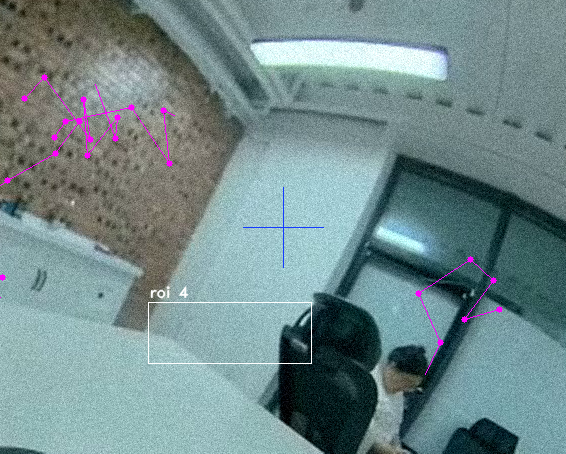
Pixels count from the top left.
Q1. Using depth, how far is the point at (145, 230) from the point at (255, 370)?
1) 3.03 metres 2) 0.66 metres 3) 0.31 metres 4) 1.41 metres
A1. 4) 1.41 metres

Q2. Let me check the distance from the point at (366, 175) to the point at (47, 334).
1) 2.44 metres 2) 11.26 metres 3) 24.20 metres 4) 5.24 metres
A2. 1) 2.44 metres

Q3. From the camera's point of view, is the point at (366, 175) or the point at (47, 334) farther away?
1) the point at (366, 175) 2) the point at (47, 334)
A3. 1) the point at (366, 175)

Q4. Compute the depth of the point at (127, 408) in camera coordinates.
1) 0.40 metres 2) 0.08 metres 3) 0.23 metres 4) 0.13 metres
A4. 3) 0.23 metres

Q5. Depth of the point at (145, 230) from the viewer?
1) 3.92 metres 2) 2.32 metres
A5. 2) 2.32 metres

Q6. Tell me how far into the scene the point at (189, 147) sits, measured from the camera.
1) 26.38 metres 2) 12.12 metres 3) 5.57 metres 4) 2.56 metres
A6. 4) 2.56 metres

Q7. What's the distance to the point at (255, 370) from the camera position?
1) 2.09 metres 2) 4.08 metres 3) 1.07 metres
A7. 1) 2.09 metres

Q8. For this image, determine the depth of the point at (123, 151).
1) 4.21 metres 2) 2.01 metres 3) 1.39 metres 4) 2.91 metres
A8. 2) 2.01 metres

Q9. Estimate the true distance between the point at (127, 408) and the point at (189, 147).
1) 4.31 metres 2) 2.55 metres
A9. 2) 2.55 metres

